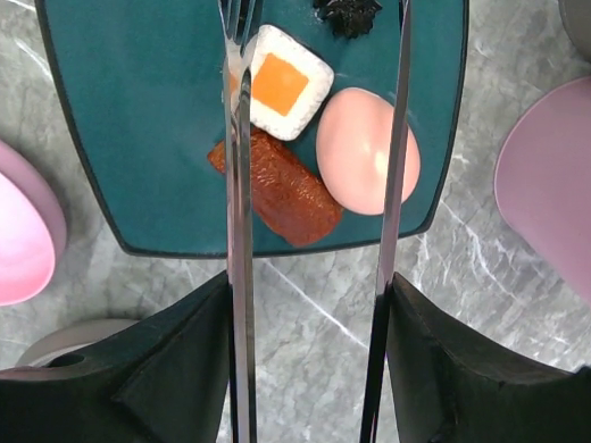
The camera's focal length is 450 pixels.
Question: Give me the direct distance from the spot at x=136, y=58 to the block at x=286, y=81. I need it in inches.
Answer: Somewhere around 2.8 in.

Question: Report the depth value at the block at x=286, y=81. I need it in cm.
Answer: Somewhere near 19.6 cm.

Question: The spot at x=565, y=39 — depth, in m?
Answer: It's about 0.220 m away.

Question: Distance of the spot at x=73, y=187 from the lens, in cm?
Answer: Depth: 25.2 cm.

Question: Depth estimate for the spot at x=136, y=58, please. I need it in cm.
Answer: Depth: 20.7 cm.

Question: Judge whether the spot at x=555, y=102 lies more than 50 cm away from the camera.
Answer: no

